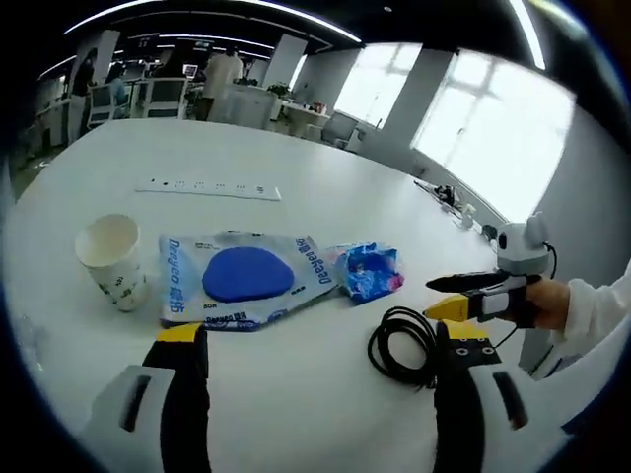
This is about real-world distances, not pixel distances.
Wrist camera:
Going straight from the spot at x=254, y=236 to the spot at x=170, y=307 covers 15.1 centimetres.
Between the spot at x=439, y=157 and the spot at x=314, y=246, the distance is 245.8 centimetres.
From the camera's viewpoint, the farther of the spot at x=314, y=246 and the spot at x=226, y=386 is the spot at x=314, y=246.
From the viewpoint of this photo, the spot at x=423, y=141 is 224.5 centimetres away.
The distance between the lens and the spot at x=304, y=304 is 23.9 centimetres.
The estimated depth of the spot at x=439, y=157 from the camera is 208.3 centimetres.
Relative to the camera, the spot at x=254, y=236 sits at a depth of 27.4 centimetres.
